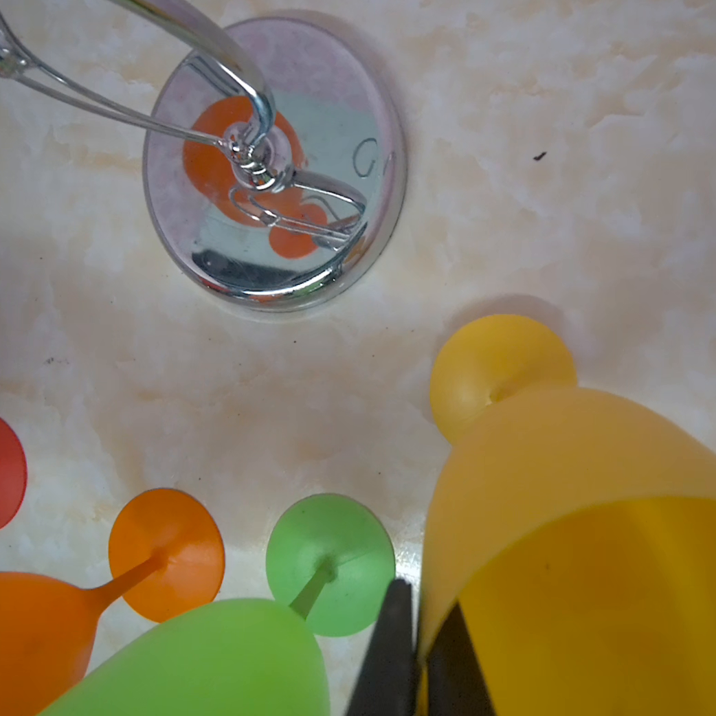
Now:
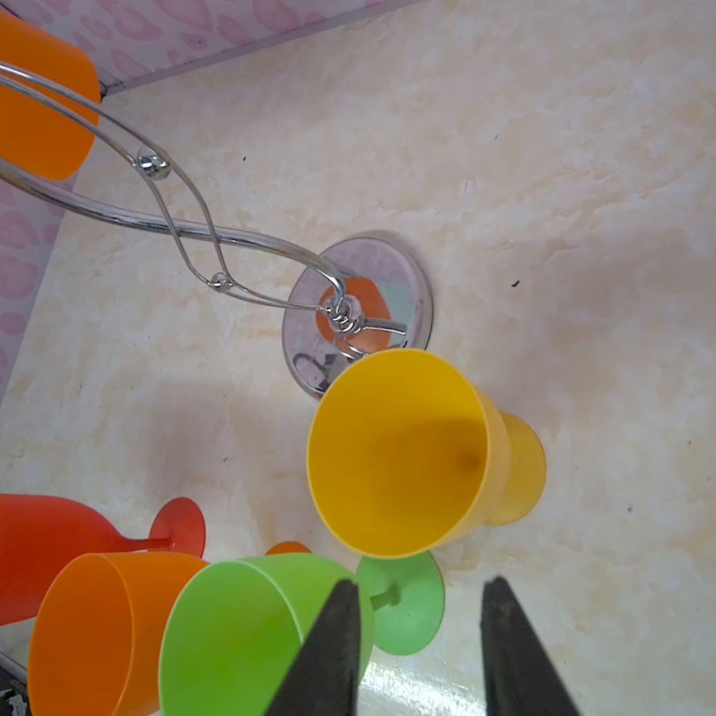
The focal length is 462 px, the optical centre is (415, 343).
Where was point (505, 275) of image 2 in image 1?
[525, 138]
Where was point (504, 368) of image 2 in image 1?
[507, 284]
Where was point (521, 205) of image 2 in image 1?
[565, 24]
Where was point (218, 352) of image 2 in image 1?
[21, 180]
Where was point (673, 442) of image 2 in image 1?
[715, 414]
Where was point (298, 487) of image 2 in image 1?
[179, 414]
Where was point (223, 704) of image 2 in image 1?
out of view
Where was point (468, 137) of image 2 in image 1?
out of view
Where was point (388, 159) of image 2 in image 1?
out of view
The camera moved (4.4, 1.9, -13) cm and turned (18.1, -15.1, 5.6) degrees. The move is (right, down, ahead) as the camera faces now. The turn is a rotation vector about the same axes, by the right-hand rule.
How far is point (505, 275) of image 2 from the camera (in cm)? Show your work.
In image 1: (525, 138)
Lens distortion: small, but non-square pixels can throw off triangulation
Depth ≈ 37.1 cm
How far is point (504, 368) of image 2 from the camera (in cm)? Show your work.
In image 1: (507, 284)
Lens distortion: small
Corrected for the turn = (507, 284) rotated by (-18.1, 15.1, -5.6) degrees = (646, 417)
Disparity in x = 646 - 504 = 142 px
Pixels from centre = 646 - 415 = 231 px
Depth = (focal length × move right - pixels from centre × move ahead) / disparity = (462 × 4.4 - 231 × (-13)) / 142 = (2032.8 - (-3003)) / 142 = 5035.8 / 142 = 35.5 cm
